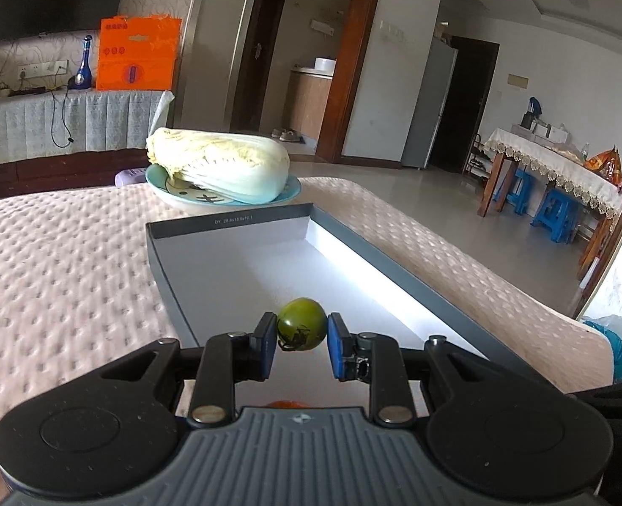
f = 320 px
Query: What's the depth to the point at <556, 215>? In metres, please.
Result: 2.65
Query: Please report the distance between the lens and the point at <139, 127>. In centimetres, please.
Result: 134
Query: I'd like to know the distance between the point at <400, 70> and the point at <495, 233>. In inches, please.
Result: 66
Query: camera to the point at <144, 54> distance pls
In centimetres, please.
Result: 114
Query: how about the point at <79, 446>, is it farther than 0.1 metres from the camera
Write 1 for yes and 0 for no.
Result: 0
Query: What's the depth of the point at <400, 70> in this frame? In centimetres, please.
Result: 246
